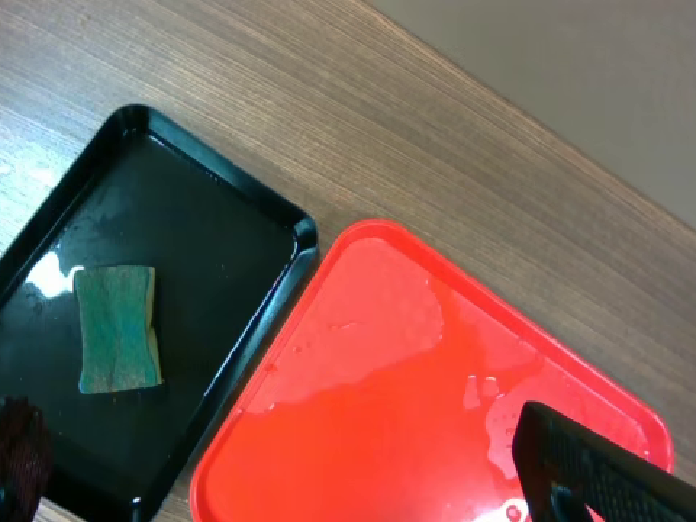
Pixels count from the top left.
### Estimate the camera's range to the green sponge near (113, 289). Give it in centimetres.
34.5 cm

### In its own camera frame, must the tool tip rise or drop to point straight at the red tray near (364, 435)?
Down

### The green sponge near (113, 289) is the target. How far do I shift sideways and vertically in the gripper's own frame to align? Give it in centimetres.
Left by 12.4 cm and down by 9.7 cm

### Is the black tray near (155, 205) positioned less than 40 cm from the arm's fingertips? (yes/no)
Yes

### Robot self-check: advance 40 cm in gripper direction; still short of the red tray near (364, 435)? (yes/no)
No

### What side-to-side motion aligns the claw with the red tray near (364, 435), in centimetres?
Right by 7.1 cm

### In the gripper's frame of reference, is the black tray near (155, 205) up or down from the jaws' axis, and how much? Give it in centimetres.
Down by 5.6 cm

